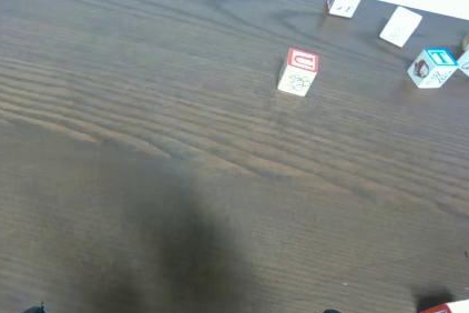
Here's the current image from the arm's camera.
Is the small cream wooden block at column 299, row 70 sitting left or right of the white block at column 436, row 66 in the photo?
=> Left
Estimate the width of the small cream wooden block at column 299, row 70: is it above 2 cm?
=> Yes
